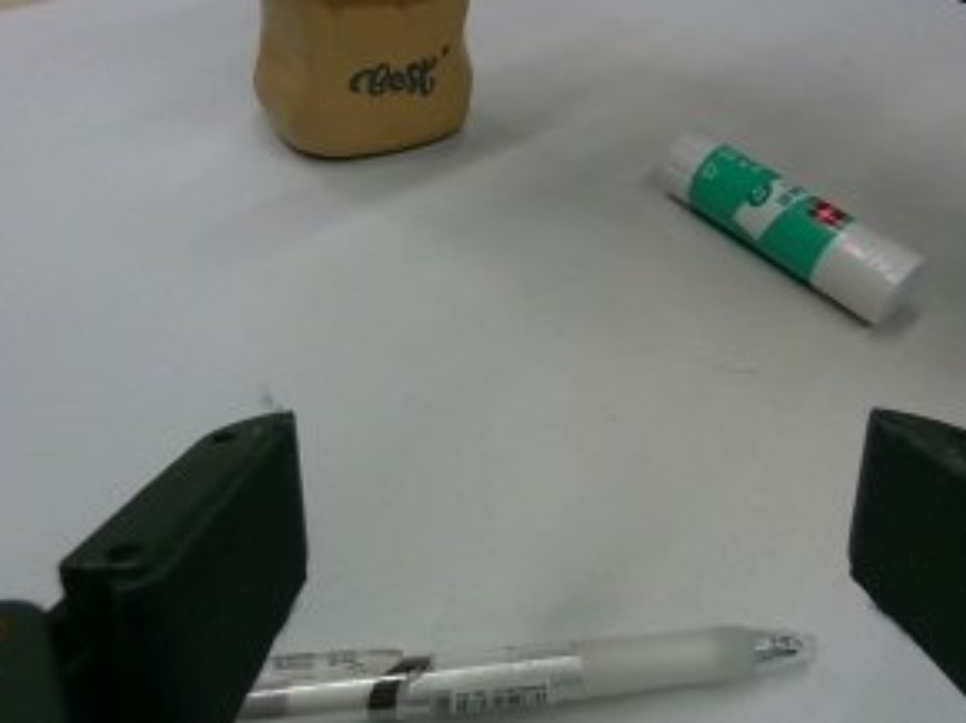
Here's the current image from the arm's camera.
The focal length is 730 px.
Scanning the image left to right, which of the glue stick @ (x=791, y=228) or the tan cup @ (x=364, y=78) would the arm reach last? the glue stick
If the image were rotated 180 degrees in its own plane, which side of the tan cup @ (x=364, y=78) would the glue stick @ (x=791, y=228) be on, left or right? left
